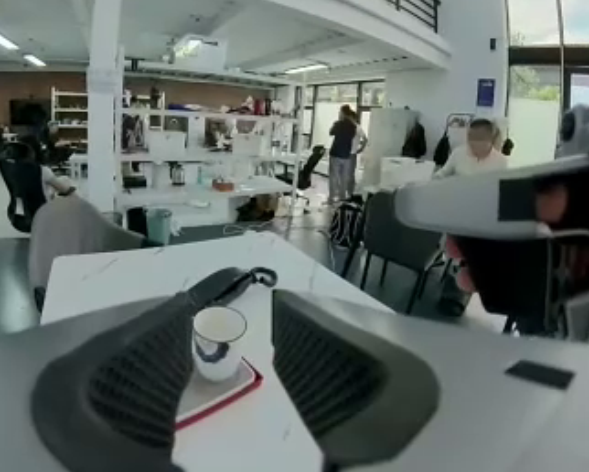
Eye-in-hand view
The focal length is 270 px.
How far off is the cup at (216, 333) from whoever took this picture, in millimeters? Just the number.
377
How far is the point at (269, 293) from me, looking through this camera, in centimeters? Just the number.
67.9
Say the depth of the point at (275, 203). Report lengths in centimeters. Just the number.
330.1
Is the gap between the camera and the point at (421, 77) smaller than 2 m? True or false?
False.
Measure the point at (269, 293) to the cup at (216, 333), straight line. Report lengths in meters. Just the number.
0.306
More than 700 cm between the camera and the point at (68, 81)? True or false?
False.
